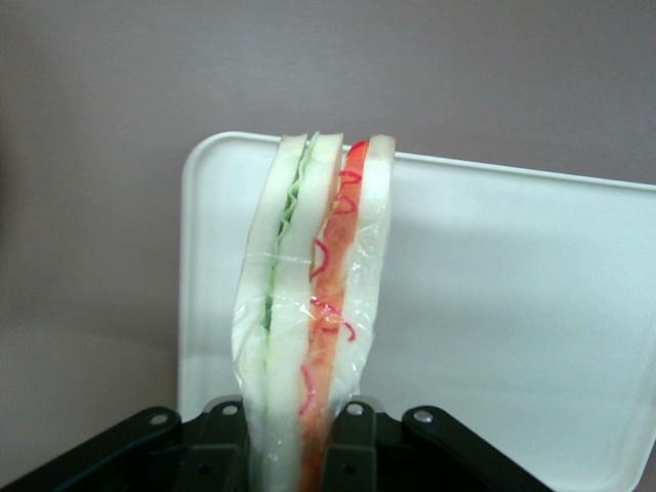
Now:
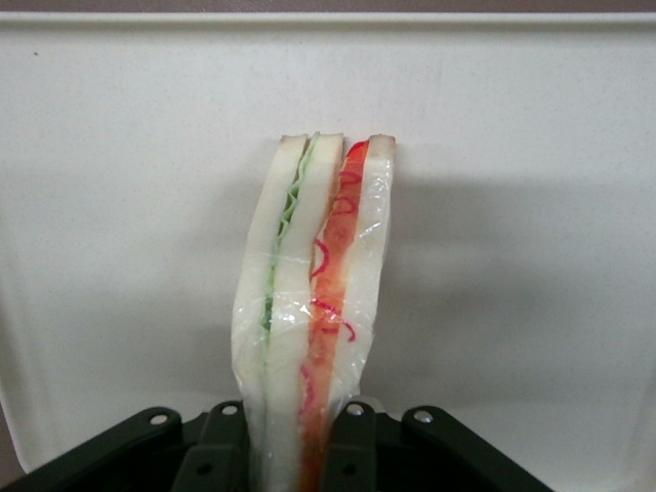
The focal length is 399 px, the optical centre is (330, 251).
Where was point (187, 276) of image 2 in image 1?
hidden
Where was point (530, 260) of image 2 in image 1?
[562, 320]
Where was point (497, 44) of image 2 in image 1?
[557, 186]
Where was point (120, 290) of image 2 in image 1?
hidden
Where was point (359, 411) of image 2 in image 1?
on the gripper
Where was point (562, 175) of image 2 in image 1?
[588, 268]
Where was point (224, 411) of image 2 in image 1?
on the gripper
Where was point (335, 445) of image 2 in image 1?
on the gripper
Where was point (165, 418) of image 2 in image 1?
on the gripper
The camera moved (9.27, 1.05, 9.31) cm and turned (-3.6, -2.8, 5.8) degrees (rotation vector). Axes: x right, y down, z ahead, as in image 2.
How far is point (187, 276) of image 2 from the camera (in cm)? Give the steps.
In image 1: hidden, so can't triangulate
Depth: about 20.7 cm
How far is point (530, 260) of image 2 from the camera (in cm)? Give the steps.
In image 1: (562, 320)
Lens distortion: small
Without the rotation = (562, 320) rotated by (3.6, 2.8, -5.8) degrees = (592, 271)
Parallax in x = 592 - 530 = 62 px
Pixels from centre = 592 - 330 = 262 px
Depth = (focal length * move right - pixels from centre * move ahead) / parallax = (399 * 9.27 - 262 * 9.31) / 62 = (3698.73 - 2439.22) / 62 = 1259.51 / 62 = 20.3 cm
